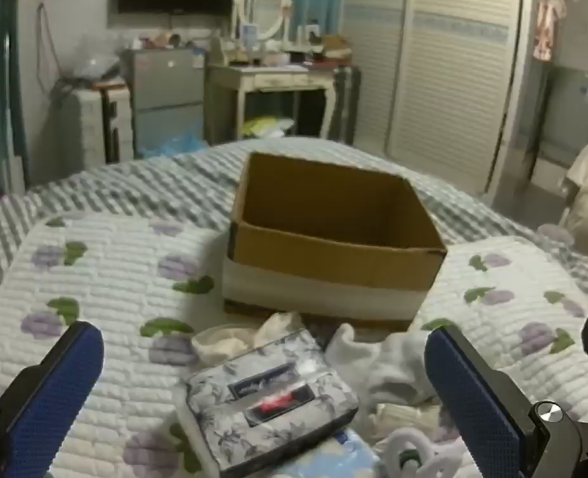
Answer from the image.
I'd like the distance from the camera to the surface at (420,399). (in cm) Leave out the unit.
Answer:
28.4
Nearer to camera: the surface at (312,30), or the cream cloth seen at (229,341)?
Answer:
cream cloth seen at (229,341)
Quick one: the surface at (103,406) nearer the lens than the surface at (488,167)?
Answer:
yes
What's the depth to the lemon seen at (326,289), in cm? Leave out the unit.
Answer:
not in this picture
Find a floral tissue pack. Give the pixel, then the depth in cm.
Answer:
(270,398), 25.5 cm
